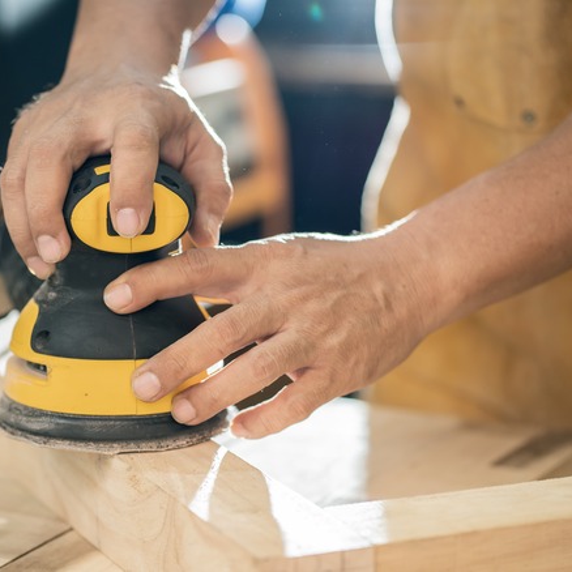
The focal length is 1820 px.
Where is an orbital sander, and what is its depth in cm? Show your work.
Location: (97, 337)
Opposite edges: (79, 447), (159, 165)
Size in the image = sqrt((159 - 79)**2 + (447 - 165)**2) = 293 px
Actual size ~ 15.5 cm
Distance from the camera = focal length * actual size / size in the image = 1820 * 15.5 / 293 = 96.3 cm
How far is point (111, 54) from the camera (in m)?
1.08
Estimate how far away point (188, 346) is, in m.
0.95
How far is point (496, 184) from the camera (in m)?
1.00
